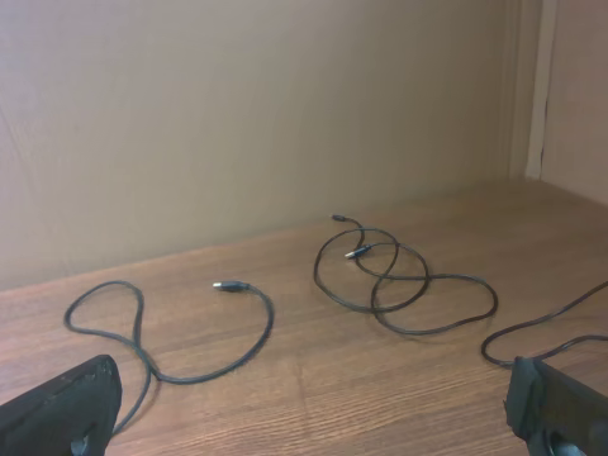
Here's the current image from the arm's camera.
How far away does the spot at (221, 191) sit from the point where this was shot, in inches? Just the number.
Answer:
24.0
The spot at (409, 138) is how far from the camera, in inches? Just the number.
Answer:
24.9
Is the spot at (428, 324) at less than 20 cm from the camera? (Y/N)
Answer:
N
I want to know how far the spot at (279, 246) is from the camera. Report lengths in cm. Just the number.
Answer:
58.6
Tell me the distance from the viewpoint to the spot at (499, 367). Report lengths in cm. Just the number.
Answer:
32.8
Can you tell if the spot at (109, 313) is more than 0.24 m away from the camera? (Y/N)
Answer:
Y
